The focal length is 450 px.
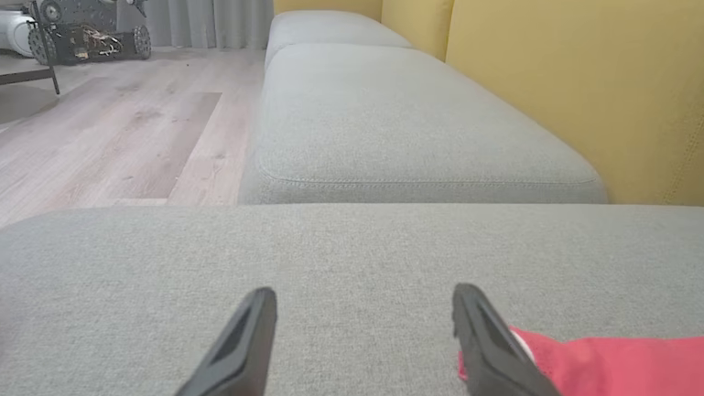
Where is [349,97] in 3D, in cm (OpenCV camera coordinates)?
(-0.5, -18.8, 88.0)

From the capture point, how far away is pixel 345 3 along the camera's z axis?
273.3cm

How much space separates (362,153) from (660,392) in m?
0.50

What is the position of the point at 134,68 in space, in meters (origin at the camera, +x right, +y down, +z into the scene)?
(-1.304, -0.772, 2.808)

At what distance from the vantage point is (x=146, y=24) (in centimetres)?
343.0

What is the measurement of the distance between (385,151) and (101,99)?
6.405ft

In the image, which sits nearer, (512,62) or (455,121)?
(455,121)

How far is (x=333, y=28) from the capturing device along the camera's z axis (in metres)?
2.02

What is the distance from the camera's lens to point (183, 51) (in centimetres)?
335.5

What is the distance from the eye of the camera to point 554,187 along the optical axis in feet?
2.15

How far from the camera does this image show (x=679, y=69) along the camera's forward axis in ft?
2.03

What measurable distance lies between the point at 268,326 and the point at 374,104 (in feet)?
2.52

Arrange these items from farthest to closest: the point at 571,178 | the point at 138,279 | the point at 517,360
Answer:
1. the point at 571,178
2. the point at 138,279
3. the point at 517,360

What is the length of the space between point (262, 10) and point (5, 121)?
2.17 metres

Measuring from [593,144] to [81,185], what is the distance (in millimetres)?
1322

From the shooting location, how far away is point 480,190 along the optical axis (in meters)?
0.64

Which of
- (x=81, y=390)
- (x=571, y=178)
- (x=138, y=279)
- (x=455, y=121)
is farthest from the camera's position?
(x=455, y=121)

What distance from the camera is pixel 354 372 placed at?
9.72 inches

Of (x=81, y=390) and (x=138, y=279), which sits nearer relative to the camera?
(x=81, y=390)

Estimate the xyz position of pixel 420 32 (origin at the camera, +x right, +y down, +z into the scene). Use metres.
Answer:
(0.270, -0.645, 1.847)

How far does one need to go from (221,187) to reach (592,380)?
1.25 meters

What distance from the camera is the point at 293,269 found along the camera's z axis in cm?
33.9

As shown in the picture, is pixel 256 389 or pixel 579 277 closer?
pixel 256 389
